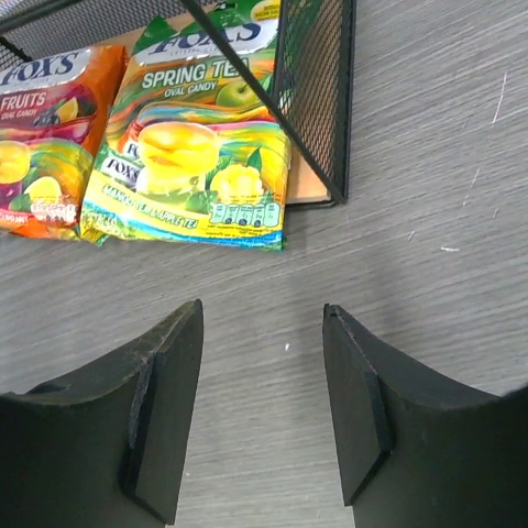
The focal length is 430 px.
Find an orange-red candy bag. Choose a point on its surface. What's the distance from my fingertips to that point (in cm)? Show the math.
Where the fingertips would meet: at (259, 315), depth ≈ 14.9 cm
Orange-red candy bag: at (40, 129), depth ≈ 28.6 cm
Ahead = object depth - fingertip depth = 28.6 - 14.9 = 13.7 cm
Right of the fingertips ≈ -15.0 cm
Down from the fingertips ≈ -10.8 cm
Straight-line distance = √(ahead² + right² + down²) = √(13.7² + (-15.0)² + (-10.8)²) = 23.0 cm
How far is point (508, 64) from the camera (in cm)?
21.6
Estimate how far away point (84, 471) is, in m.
0.06
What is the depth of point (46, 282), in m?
0.33
